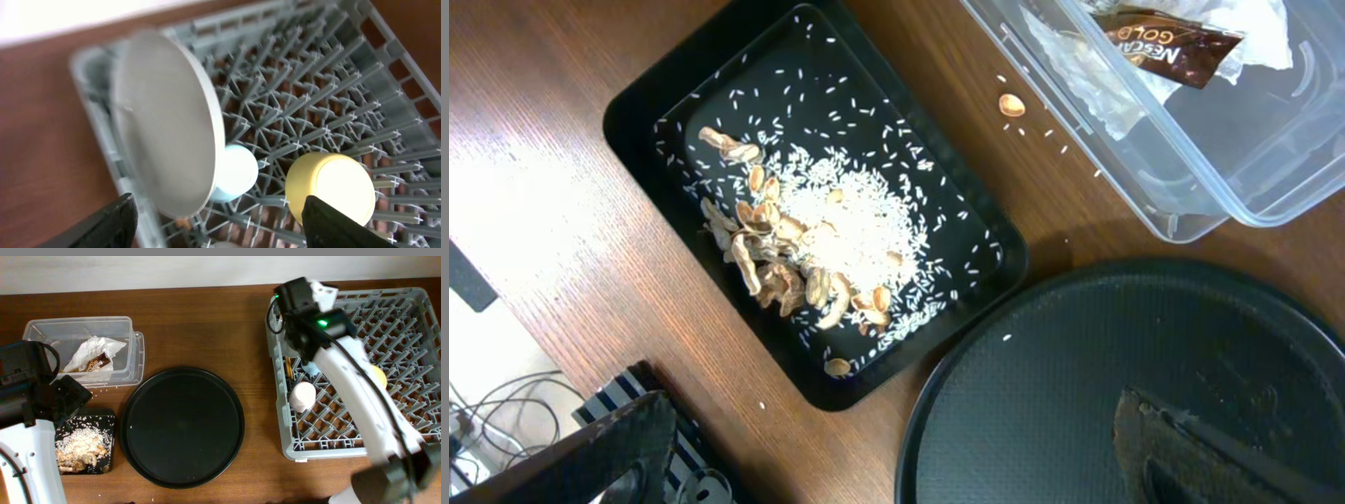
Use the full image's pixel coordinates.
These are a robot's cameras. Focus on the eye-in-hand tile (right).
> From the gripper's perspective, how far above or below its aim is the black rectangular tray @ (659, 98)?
up: 2.8 cm
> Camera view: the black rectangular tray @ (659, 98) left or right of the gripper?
left
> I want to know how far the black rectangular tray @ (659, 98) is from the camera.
33.6 cm
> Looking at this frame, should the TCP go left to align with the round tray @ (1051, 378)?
no
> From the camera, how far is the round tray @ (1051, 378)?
35.2 cm
